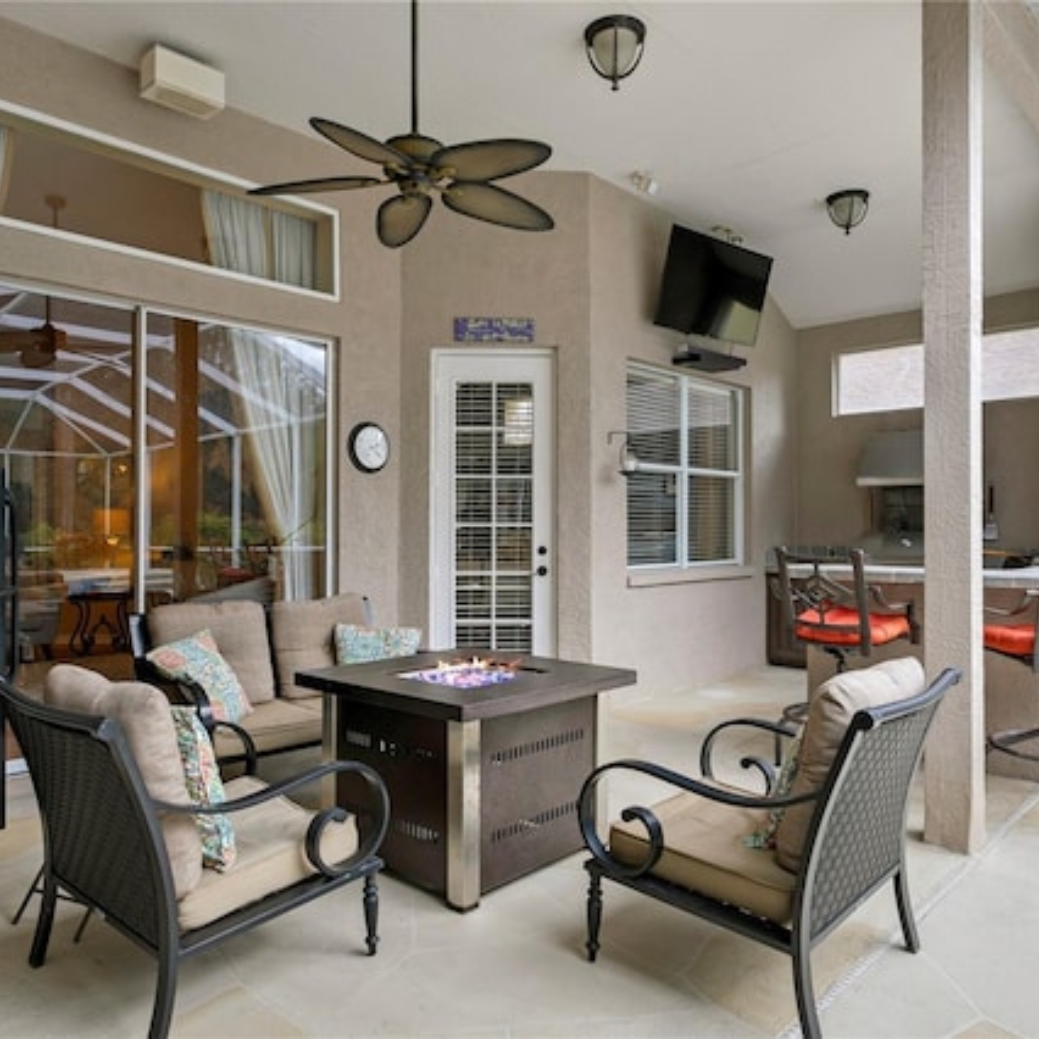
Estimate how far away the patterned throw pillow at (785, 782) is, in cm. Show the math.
Edges: (799, 748), (752, 848)
Actual size ~ 29.9 cm
Apparent size = sqrt((799 - 752)**2 + (848 - 748)**2) = 110 px
Focal length ~ 810 px
Distance = focal length * actual size / apparent size = 810 * 29.9 / 110 = 220.2 cm
